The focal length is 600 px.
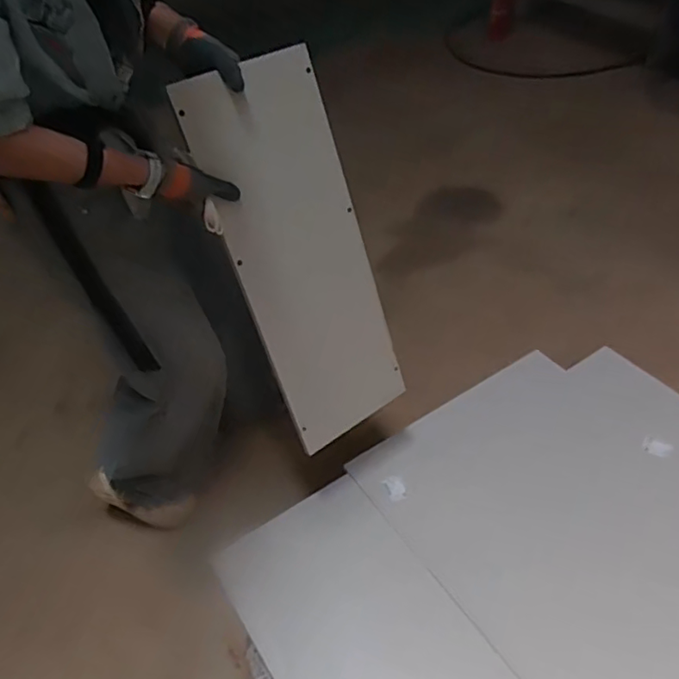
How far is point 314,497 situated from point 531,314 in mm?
1037

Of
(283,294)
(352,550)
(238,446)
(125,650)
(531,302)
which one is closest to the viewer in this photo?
(283,294)

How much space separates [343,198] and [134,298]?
42.4cm

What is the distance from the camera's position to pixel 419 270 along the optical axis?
210.7 centimetres

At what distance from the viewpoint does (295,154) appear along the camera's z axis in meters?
1.03

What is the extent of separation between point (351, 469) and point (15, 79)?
978mm

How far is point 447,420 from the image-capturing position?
1475 mm

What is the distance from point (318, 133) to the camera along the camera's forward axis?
105.9cm

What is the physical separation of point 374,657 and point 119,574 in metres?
0.69

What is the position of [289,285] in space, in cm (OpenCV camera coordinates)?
(-9.0, -9.8, 107.9)

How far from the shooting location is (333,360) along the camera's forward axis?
3.830 feet

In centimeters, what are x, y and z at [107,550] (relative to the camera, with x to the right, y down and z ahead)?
(-55.9, 50.8, 143.5)

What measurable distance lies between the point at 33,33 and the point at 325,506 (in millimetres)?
977

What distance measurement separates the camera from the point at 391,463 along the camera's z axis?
141.8cm

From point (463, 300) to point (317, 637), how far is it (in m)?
1.22

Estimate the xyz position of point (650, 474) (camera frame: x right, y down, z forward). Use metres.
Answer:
(0.740, 0.321, 1.419)

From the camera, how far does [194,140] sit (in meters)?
0.93

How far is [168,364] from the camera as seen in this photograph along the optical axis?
1.19 meters

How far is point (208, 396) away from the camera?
4.191 ft

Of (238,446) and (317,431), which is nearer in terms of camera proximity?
(317,431)

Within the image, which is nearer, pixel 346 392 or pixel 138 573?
pixel 346 392

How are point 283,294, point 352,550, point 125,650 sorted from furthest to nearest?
point 125,650, point 352,550, point 283,294

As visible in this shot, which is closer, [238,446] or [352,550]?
[352,550]
